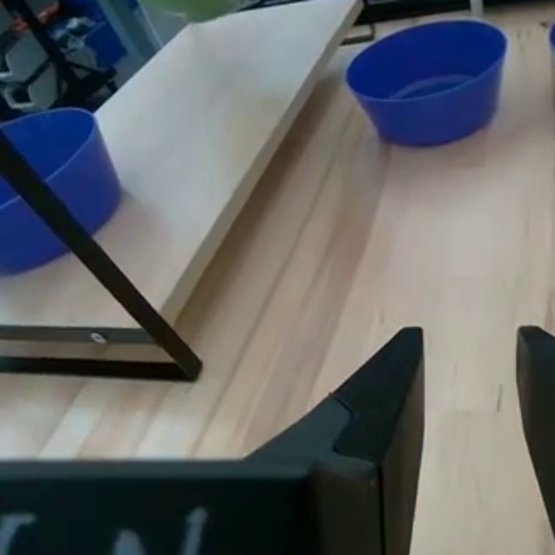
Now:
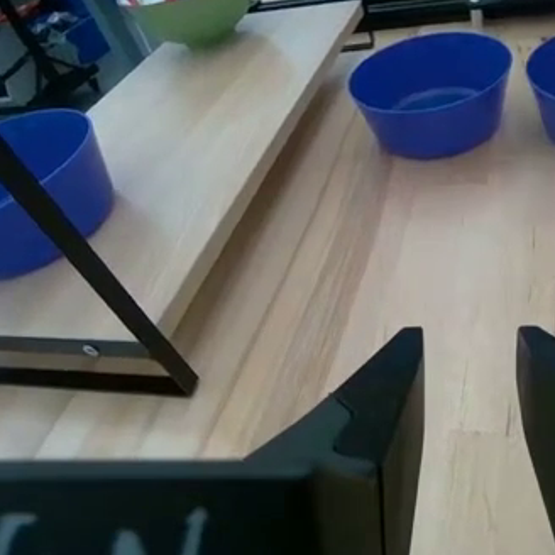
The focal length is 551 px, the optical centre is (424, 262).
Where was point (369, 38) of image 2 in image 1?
[370, 30]
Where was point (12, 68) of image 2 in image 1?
[34, 74]
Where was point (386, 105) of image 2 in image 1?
[384, 95]
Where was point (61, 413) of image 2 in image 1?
[74, 400]
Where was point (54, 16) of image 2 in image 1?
[73, 21]
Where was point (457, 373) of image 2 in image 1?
[450, 354]
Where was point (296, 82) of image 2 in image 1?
[296, 74]
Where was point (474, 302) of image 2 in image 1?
[468, 285]
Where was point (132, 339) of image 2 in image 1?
[137, 326]
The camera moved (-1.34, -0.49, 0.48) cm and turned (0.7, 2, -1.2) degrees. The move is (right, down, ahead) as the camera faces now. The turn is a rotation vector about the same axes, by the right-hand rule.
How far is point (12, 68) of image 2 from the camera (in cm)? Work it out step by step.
Match in image 1: (34, 74)
Lens distortion: too large to triangulate
Estimated depth ~ 261.8 cm
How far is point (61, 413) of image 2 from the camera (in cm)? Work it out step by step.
Match in image 1: (74, 400)
Lens distortion: small
Corrected for the turn = (74, 400) rotated by (-0.7, -2, 1.2) degrees = (42, 403)
Disparity in x = 42 - 61 = -19 px
Pixels from centre = 42 - 424 = -382 px
Depth = (focal length * move right - pixels from centre * move ahead) / disparity = (551 * (-1.34) - (-382) * 0.48) / (-19) = (-738.34 - (-183.36)) / (-19) = -554.98 / (-19) = 29.2 cm
